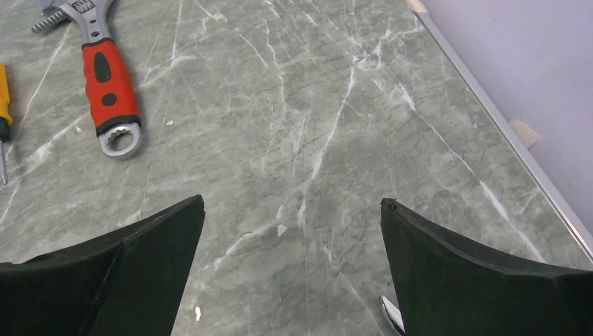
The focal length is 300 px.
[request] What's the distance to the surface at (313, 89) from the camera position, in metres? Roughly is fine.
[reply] 0.27 metres
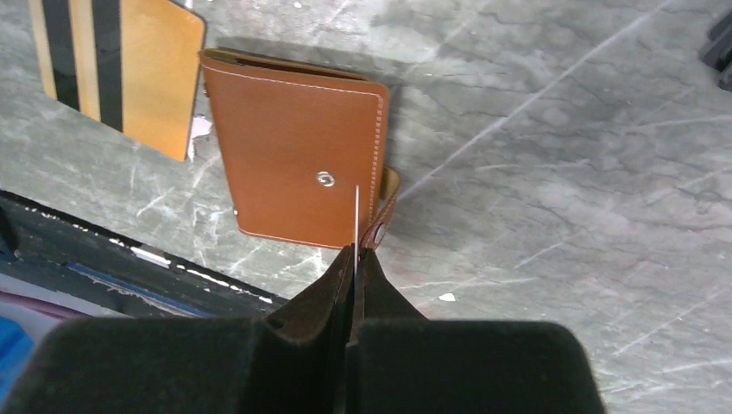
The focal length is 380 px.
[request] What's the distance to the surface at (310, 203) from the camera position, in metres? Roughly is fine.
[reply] 0.19 metres
